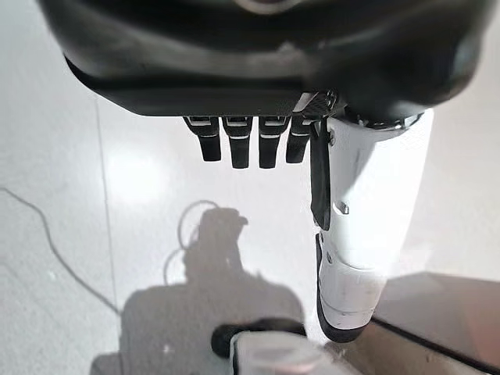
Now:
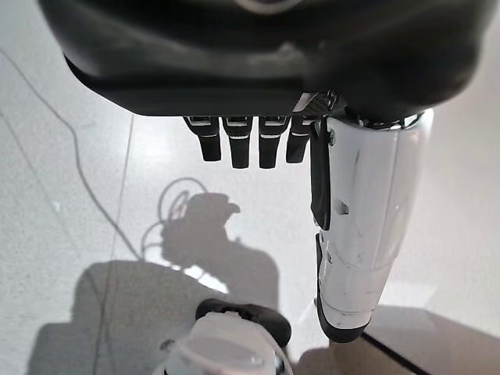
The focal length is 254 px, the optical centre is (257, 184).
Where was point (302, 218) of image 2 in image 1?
[290, 219]
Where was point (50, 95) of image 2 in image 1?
[17, 170]
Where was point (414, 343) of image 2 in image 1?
[426, 307]
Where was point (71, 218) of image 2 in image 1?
[67, 283]
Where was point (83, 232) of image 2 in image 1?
[83, 293]
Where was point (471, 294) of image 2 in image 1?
[467, 245]
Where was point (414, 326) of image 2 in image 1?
[421, 291]
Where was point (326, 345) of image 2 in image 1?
hidden
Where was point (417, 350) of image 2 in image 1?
[430, 313]
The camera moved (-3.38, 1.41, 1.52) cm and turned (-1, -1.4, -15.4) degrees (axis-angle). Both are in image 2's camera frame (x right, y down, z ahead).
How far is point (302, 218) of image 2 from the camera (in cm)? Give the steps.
In image 1: (290, 219)
Lens distortion: small
Corrected for the turn = (290, 219) rotated by (1, 1.4, 15.4) degrees = (286, 223)
Shift in x = 286 − 302 = -16 px
Pixels from centre = 286 − 257 = 29 px
Depth = (focal length × move right − pixels from centre × move ahead) / shift = (254 × (-3.38) − 29 × 1.52) / (-16) = (-858.52 − 44.08) / (-16) = -902.6 / (-16) = 56.4 cm
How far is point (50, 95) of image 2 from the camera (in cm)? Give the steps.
In image 1: (17, 170)
Lens distortion: small
Corrected for the turn = (17, 170) rotated by (1, 1.4, 15.4) degrees = (40, 105)
Shift in x = 40 − 50 = -10 px
Pixels from centre = 40 − 257 = -217 px
Depth = (focal length × move right − pixels from centre × move ahead) / shift = (254 × (-3.38) − (-217) × 1.52) / (-10) = (-858.52 − (-329.84)) / (-10) = -528.68 / (-10) = 52.9 cm
